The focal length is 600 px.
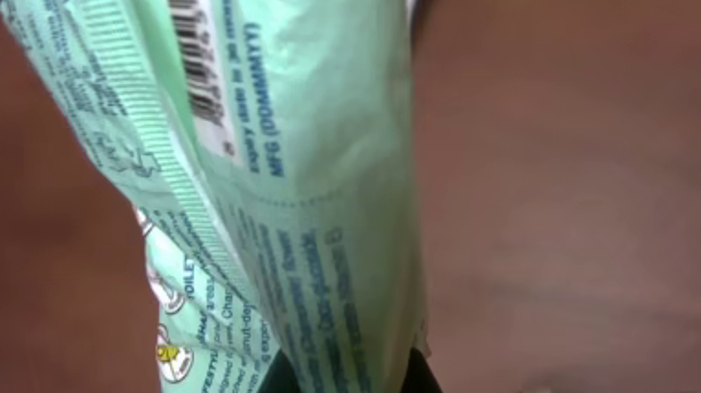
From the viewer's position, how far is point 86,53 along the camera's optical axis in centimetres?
8.2

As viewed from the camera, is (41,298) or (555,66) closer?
(555,66)

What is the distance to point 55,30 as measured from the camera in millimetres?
83

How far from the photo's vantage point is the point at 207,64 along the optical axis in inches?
2.51

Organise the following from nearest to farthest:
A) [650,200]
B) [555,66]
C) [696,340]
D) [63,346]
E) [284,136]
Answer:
[284,136] → [696,340] → [650,200] → [555,66] → [63,346]

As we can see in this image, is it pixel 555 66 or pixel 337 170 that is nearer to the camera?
pixel 337 170

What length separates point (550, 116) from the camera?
435mm

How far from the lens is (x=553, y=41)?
1.468ft

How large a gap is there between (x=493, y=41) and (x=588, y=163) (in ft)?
0.396

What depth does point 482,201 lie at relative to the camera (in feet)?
1.418

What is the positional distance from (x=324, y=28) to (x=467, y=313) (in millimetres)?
379

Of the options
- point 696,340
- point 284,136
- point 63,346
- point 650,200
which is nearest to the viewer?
point 284,136

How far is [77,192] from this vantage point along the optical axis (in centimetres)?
50.8

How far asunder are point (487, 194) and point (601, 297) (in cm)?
10.3

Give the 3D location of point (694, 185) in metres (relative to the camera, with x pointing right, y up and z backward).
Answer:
(0.239, 0.008, -0.403)

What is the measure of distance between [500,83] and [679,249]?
0.565 ft

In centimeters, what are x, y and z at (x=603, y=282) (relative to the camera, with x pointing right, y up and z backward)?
(17.2, -5.8, -40.2)

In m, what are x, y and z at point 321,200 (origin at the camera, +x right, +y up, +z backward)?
(-0.003, 0.000, -0.066)

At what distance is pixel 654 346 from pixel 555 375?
0.219ft

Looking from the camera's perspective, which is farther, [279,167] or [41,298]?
[41,298]

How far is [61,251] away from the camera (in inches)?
19.61

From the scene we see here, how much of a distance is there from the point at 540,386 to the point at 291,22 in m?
0.387

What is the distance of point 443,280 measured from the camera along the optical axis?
42.6 centimetres
